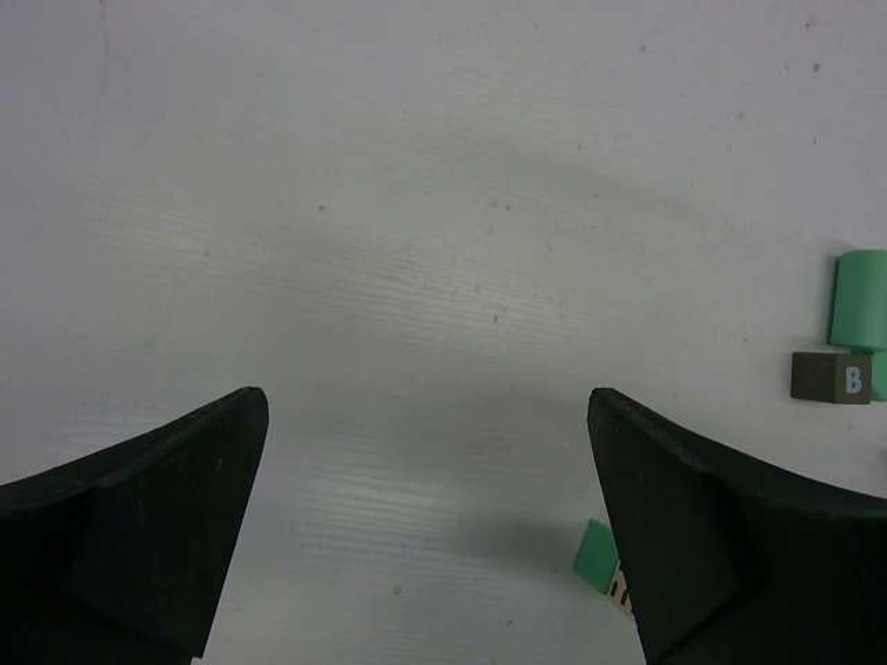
To get closer to the green cylinder near column 861, row 291, which way should the gripper slide sideways in the camera's view, left or right?
Answer:
right
If the green block near column 596, row 561 were moved halfway toward the cube near column 823, row 377, would it then be right of the cube near column 823, row 377 in the camera's view?
Answer:
no
Which direction, right or left as seen in the image, should the green block near column 596, row 561 be nudged to get it farther from the green cylinder near column 861, row 291?
Answer:
left
